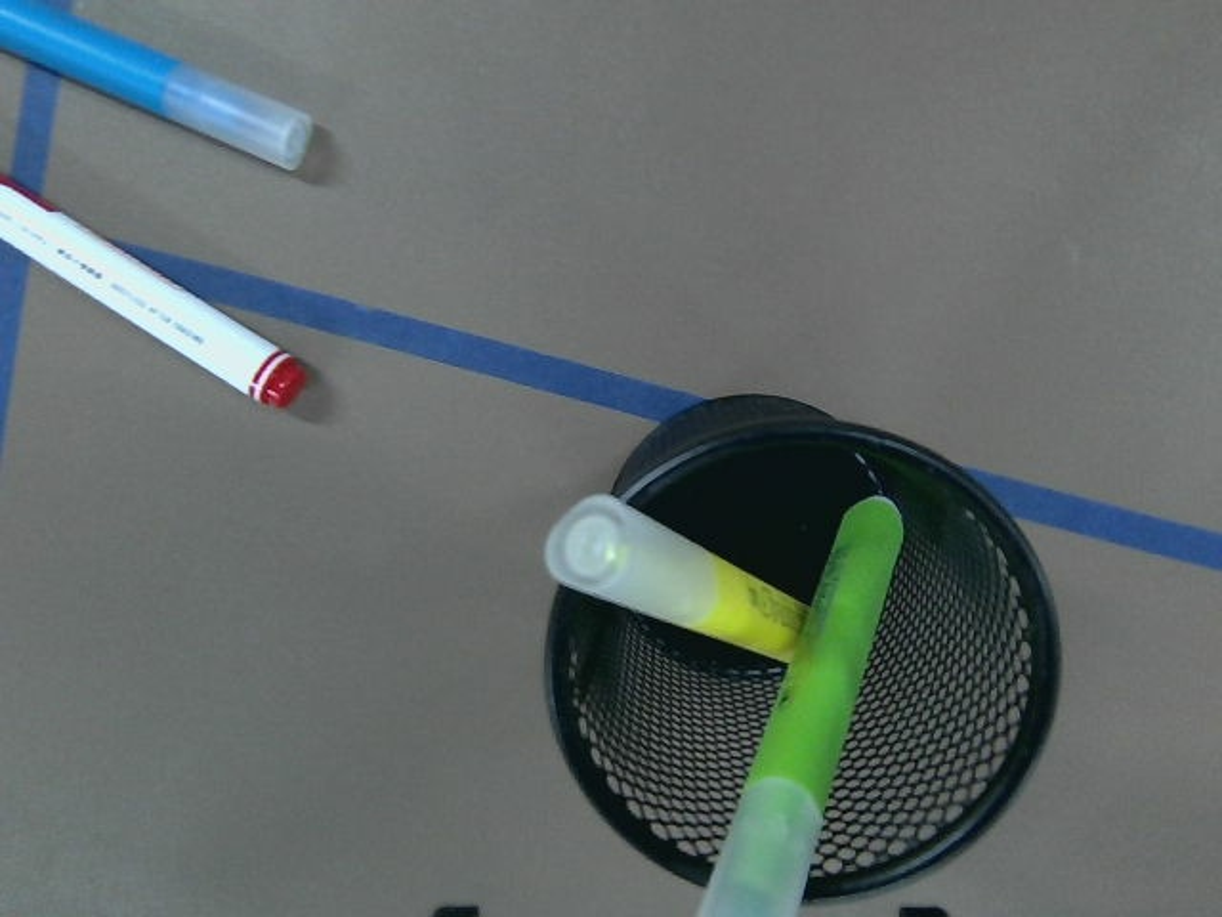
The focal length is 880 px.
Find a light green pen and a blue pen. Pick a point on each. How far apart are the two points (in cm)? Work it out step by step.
Light green pen: at (760, 870), depth ≈ 14.7 cm
Blue pen: at (62, 42), depth ≈ 23.1 cm
Offset in the image plane ≈ 24.6 cm
Depth offset = 23.1 - 14.7 = 8.4 cm
Distance = sqrt(offset in the image plane^2 + depth offset^2) = sqrt(24.6^2 + 8.4^2) = 26.0 cm
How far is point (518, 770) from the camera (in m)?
0.262
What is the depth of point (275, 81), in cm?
24.0
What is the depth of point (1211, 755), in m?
0.246
